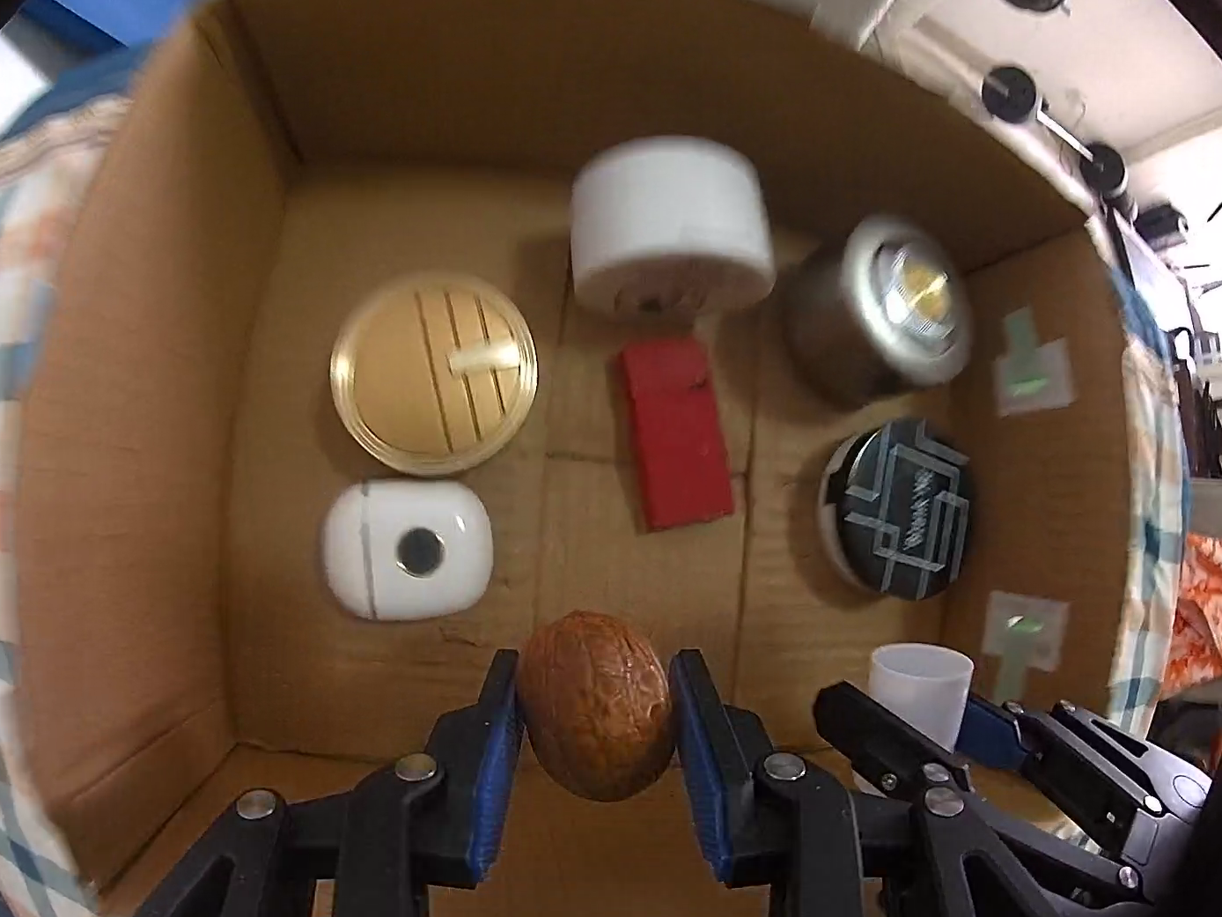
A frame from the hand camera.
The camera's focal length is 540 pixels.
With the camera looking straight north, which compass direction, west or east, leads from the gold lid toward the white roll? Format: JSON
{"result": "east"}
To list the black disc after the brown walnut when naming things across the image from one edge to the other, which edge, left or right, do you begin at? Format: JSON
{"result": "left"}
Suppose the photo fades out column by column, beginning on the right. Is the black disc gone before the middle of the picture? Format: JSON
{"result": "yes"}
Suppose the silver tin at pixel (882,321) moved straight down the image without any sideways drift. Would it end up in the right half of the frame? Format: JSON
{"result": "yes"}
If a robot told to pick up whichever of the gold lid or the white roll is on the right grabbed the wrong one, which did it grab? Format: JSON
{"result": "the gold lid"}
Towing the black disc and the brown walnut away from the lens together, is the black disc the trailing one? Format: JSON
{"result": "no"}
